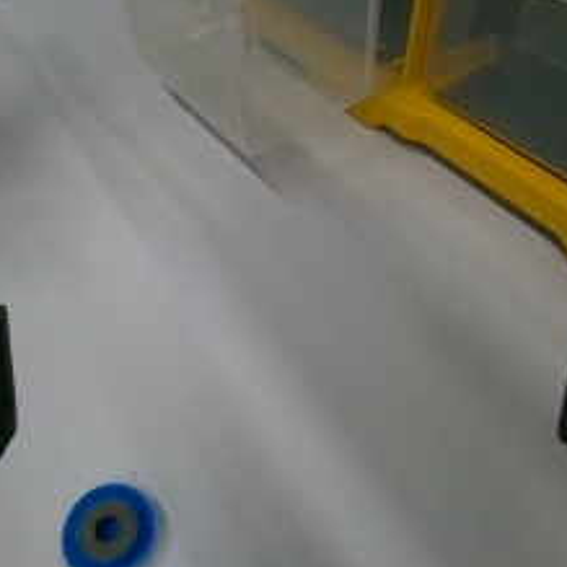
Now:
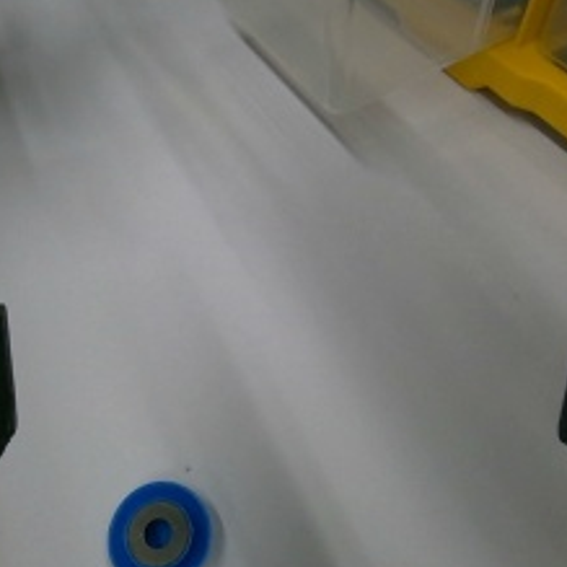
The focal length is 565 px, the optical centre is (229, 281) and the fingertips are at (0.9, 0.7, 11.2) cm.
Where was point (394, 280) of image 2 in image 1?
[314, 294]
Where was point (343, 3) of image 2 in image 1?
[241, 48]
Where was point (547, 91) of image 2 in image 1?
[431, 125]
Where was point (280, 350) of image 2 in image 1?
[217, 362]
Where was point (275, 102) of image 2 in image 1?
[204, 149]
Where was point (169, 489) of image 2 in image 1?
[119, 490]
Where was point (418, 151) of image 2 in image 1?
[330, 183]
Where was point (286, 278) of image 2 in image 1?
[219, 300]
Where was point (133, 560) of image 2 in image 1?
[84, 554]
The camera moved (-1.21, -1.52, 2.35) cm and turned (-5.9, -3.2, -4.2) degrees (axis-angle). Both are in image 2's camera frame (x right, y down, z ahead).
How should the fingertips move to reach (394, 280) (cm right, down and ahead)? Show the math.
In image 1: (314, 294)
Lens distortion: small
Without the rotation = (314, 294) rotated by (5.9, 3.2, 4.2) degrees = (348, 243)
Disparity in x = 348 - 394 = -46 px
Pixels from centre = 348 - 229 = 119 px
Depth = (focal length · move right - pixels from centre · move ahead) / disparity = (565 · (-1.21) - 119 · 2.35) / (-46) = (-683.65 - 279.65) / (-46) = -963.3 / (-46) = 20.9 cm
Right of the camera = (x - centre x) · depth / focal length = (394 - 229) · 20.9 / 565 = 6.1 cm
Down from the camera = (y - centre y) · depth / focal length = (280 - 281) · 20.9 / 565 = 0.0 cm
From the fingertips = (right, down, depth) - fingertips = (6.1, 0.0, 20.9) - (0.9, 0.7, 11.2) = (5.2, -0.7, 9.7) cm
If I closed now, would that point be between the fingertips? no
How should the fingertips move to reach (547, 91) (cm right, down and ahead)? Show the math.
In image 1: (431, 125)
Lens distortion: small
Without the rotation = (431, 125) rotated by (5.9, 3.2, 4.2) degrees = (489, 73)
Disparity in x = 489 - 547 = -58 px
Pixels from centre = 489 - 229 = 260 px
Depth = (focal length · move right - pixels from centre · move ahead) / disparity = (565 · (-1.21) - 260 · 2.35) / (-58) = (-683.65 - 611) / (-58) = -1294.65 / (-58) = 22.3 cm
Right of the camera = (x - centre x) · depth / focal length = (547 - 229) · 22.3 / 565 = 12.6 cm
Down from the camera = (y - centre y) · depth / focal length = (91 - 281) · 22.3 / 565 = -7.5 cm
From the fingertips = (right, down, depth) - fingertips = (12.6, -7.5, 22.3) - (0.9, 0.7, 11.2) = (11.7, -8.2, 11.1) cm
If I closed now, would that point be between the fingertips? no
